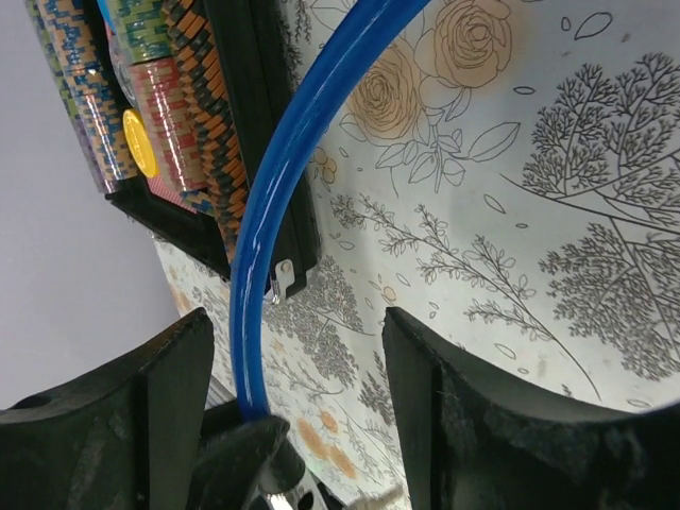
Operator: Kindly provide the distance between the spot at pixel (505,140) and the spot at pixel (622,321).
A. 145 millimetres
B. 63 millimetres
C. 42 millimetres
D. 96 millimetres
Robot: B
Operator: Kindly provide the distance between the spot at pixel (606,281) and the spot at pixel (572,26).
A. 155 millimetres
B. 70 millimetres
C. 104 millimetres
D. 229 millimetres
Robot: B
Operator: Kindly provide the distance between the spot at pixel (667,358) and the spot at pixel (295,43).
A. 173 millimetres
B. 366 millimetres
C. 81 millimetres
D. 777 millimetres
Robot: A
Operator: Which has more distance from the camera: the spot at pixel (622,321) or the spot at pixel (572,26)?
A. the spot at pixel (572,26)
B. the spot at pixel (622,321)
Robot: B
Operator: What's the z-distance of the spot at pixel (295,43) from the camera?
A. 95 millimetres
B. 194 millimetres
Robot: B
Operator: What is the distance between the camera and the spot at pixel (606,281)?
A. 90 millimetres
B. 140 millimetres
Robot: B
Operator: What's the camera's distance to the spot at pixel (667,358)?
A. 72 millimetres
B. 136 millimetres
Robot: B
